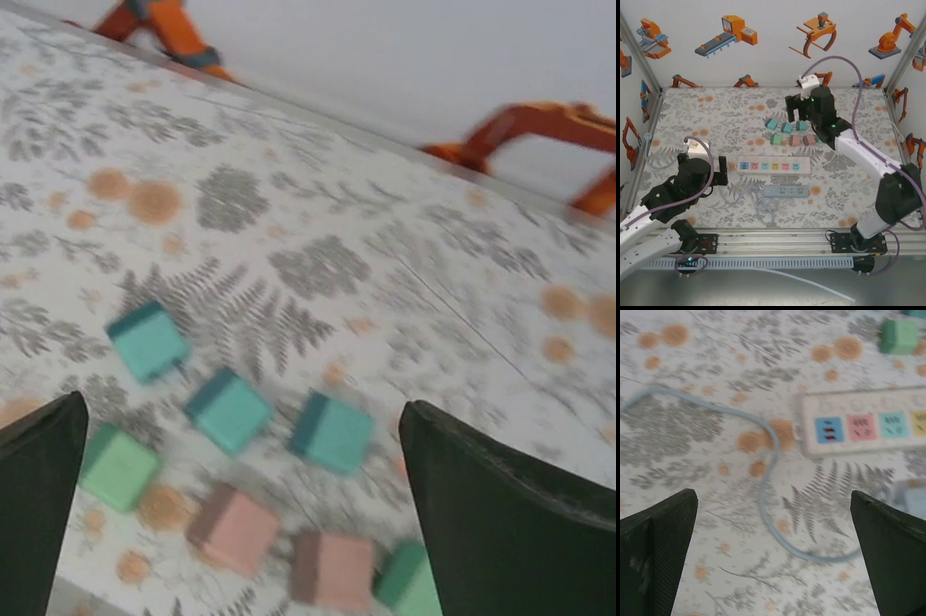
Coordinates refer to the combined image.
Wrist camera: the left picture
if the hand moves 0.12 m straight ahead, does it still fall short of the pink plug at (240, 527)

no

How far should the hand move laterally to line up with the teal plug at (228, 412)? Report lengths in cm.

left 1.2 cm

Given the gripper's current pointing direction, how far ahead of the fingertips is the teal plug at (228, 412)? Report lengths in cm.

about 11.3 cm

